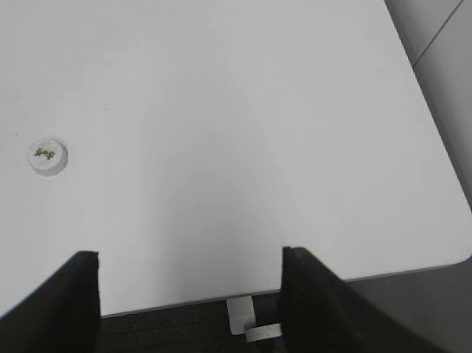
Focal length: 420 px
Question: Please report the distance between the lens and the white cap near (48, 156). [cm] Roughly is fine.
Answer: 35 centimetres

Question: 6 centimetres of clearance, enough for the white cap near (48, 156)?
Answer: yep

